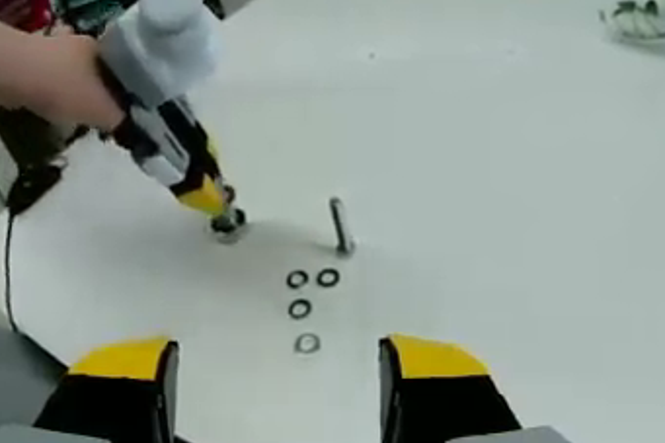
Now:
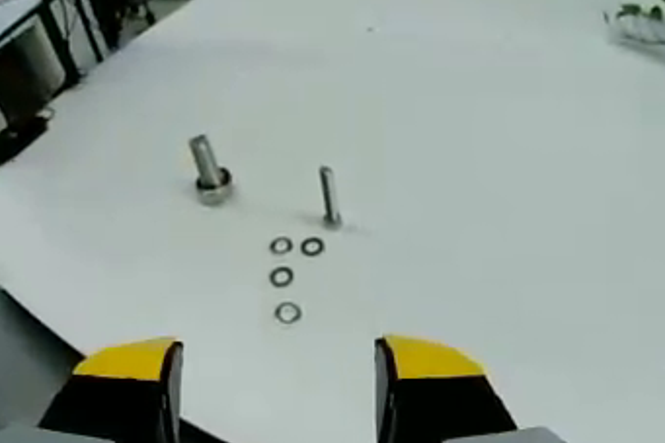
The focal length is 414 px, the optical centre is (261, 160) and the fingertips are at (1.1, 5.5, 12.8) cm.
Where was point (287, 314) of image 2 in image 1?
[307, 344]
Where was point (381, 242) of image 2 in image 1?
[395, 266]
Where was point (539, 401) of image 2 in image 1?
[557, 410]
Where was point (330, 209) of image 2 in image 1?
[343, 239]
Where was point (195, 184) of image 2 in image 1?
[211, 224]
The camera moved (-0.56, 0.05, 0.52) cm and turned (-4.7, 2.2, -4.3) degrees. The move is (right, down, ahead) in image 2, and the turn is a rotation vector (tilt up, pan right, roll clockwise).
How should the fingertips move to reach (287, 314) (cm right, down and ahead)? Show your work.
In image 1: (307, 344)
Lens distortion: too large to triangulate
Depth ≈ 28.2 cm
Right of the camera ≈ 1.9 cm
Down from the camera ≈ 11.0 cm
Offset = (right, down, depth) − fingertips = (1.9, 11.0, 28.2) − (1.1, 5.5, 12.8) = (0.8, 5.5, 15.4) cm
Would the fingertips close on that exact spot? no
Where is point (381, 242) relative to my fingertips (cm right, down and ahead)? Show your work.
In image 1: (395, 266)
Lens distortion: too large to triangulate
Depth ≈ 31.2 cm
Right of the camera ≈ 9.4 cm
Down from the camera ≈ 6.5 cm
Offset = (right, down, depth) − fingertips = (9.4, 6.5, 31.2) − (1.1, 5.5, 12.8) = (8.3, 1.0, 18.4) cm
Would the fingertips close on that exact spot? no
